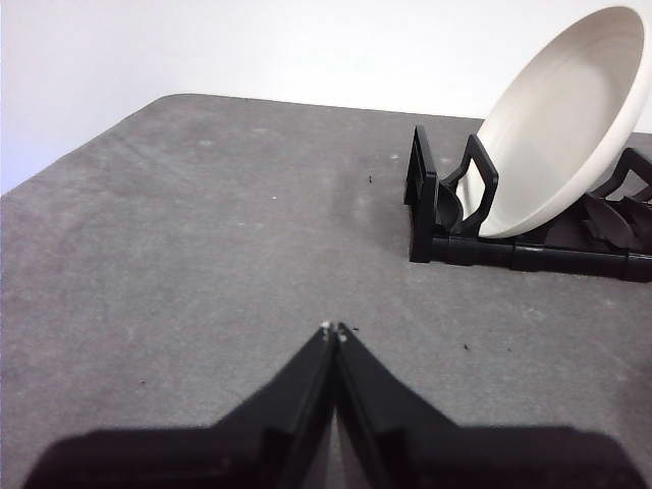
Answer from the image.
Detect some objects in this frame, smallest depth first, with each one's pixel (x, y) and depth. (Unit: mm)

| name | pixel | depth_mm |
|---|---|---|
| white plate | [569, 112] | 388 |
| black dish rack | [597, 235] | 414 |

